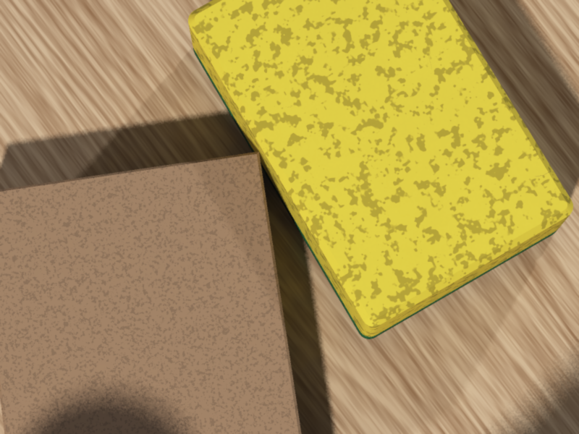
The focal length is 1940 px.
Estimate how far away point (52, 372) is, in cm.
58.0
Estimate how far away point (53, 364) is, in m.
0.58
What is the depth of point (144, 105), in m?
0.62
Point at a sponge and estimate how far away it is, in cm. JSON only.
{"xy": [382, 144], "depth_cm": 57.9}
